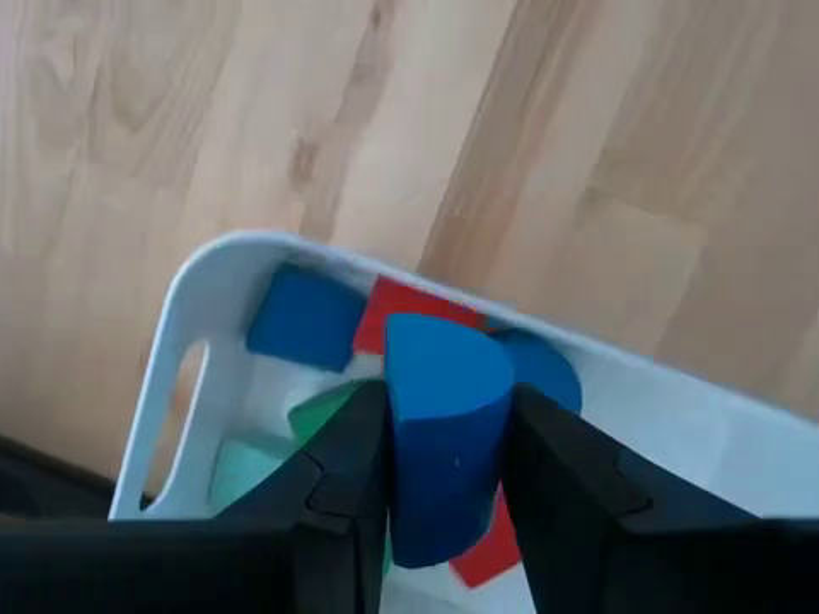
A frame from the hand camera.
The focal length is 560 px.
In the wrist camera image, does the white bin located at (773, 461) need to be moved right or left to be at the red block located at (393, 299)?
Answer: Left
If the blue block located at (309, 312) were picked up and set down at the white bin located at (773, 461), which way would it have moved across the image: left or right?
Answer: Right
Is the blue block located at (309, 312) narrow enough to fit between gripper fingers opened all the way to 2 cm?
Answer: No
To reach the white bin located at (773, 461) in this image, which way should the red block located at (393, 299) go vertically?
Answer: Down
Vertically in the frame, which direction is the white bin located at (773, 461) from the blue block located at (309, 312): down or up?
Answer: Down
